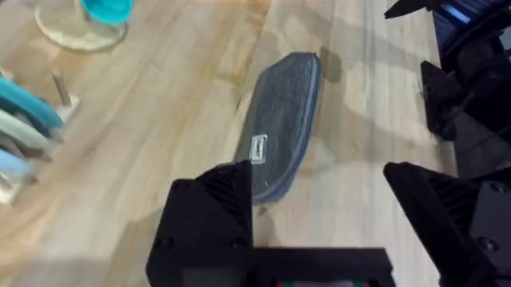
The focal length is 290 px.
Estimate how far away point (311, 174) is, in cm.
42.3
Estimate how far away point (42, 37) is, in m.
0.35
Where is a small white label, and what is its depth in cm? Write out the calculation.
Position in the image: (258, 148)
Opposite edges: (256, 163), (259, 134)
Size in the image = sqrt((259 - 256)^2 + (163 - 134)^2) = 29 px
Physical size ≈ 3.5 cm
Depth = focal length * physical size / size in the image = 290 * 3.5 / 29 = 35.0 cm
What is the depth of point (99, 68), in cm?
36.5
